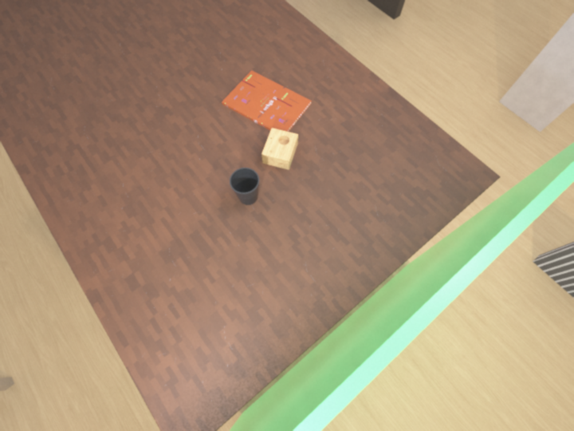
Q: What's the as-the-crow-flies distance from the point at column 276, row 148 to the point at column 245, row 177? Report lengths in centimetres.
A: 12.9 centimeters
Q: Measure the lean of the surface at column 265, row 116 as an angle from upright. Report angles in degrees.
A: 90 degrees
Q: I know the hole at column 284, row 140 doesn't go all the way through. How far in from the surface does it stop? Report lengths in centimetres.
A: 1.7 centimeters
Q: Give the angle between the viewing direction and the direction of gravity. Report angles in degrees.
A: 23 degrees
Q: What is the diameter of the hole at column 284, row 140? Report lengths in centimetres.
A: 3.3 centimeters
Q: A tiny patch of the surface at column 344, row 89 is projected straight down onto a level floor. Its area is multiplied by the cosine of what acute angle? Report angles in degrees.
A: 0 degrees
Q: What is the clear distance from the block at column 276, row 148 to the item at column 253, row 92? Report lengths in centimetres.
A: 0.9 centimeters
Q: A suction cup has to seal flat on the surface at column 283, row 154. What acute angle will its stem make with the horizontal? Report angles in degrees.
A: 89 degrees
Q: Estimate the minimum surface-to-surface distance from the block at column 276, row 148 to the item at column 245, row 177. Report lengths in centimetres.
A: 8.3 centimeters
